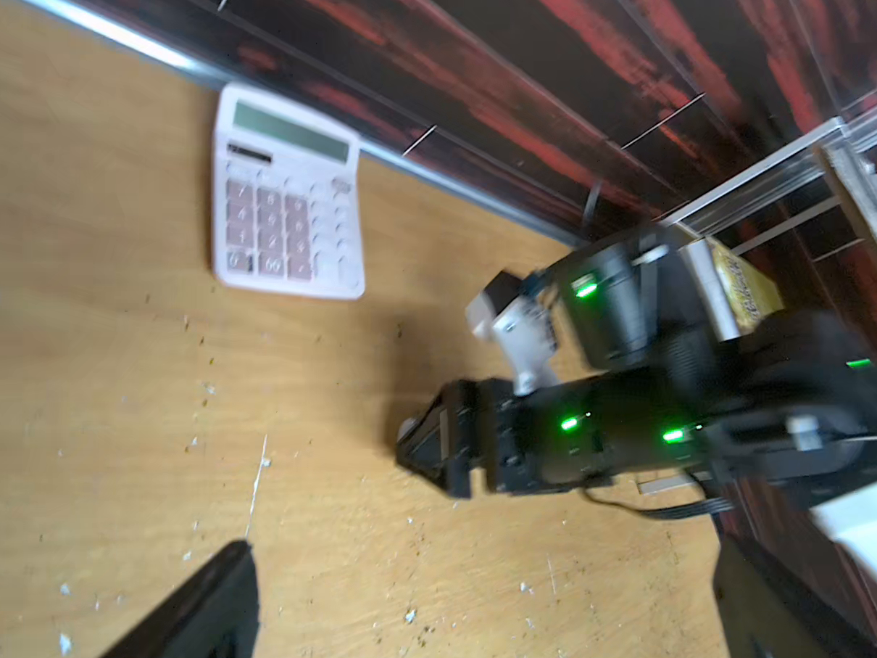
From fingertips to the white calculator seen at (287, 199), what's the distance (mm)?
About 347 mm from the white calculator seen at (287, 199).
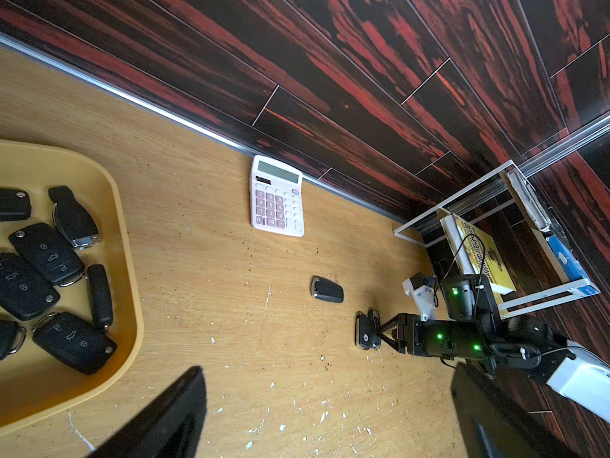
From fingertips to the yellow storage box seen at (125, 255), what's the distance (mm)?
About 292 mm from the yellow storage box seen at (125, 255).
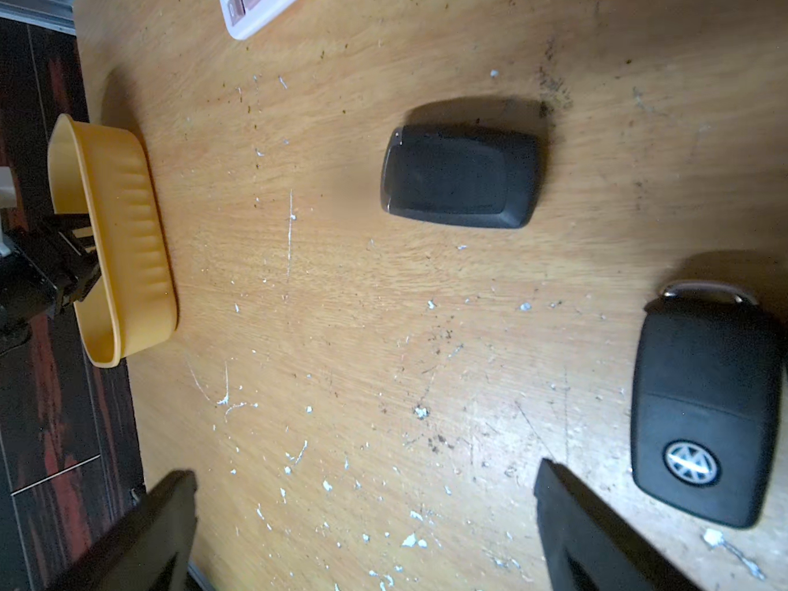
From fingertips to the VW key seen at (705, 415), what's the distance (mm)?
About 103 mm from the VW key seen at (705, 415).
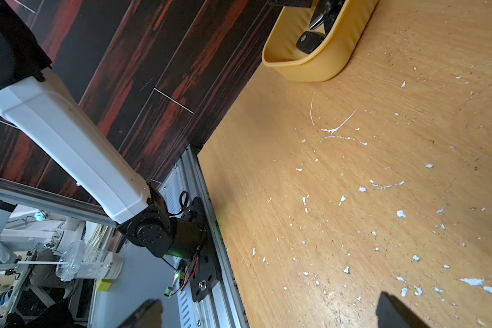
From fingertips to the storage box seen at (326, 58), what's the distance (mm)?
About 333 mm from the storage box seen at (326, 58).
